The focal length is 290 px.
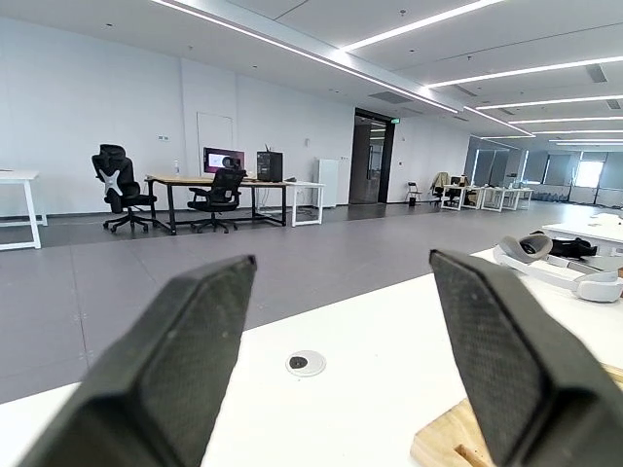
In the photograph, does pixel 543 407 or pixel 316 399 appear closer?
pixel 543 407

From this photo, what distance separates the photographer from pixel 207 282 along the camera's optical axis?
71 mm

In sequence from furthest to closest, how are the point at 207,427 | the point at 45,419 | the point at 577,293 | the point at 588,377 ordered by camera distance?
the point at 577,293, the point at 45,419, the point at 207,427, the point at 588,377

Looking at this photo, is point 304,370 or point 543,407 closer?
point 543,407

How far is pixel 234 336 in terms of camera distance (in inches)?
3.29

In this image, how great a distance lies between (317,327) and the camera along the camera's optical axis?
0.550 m

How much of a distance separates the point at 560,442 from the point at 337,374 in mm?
420

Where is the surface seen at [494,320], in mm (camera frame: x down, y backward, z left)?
(15, -63, -35)

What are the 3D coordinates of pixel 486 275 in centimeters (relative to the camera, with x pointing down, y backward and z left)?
(0.6, -6.8, -3.6)

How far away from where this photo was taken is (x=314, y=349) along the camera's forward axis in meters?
0.488

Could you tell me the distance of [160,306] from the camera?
0.205ft

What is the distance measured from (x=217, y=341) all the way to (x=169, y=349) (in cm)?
1.8

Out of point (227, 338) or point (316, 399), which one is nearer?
point (227, 338)

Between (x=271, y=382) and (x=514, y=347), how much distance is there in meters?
0.407

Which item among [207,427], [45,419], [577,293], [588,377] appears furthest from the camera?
[577,293]

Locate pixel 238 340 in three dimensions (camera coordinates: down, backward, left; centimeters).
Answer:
(2.7, -8.6, 2.7)

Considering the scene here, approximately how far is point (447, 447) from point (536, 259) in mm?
819

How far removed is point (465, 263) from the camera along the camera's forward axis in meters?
0.076

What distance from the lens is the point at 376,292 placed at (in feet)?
2.338

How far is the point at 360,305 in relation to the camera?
644 millimetres

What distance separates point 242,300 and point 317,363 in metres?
0.401

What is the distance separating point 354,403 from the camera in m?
0.388
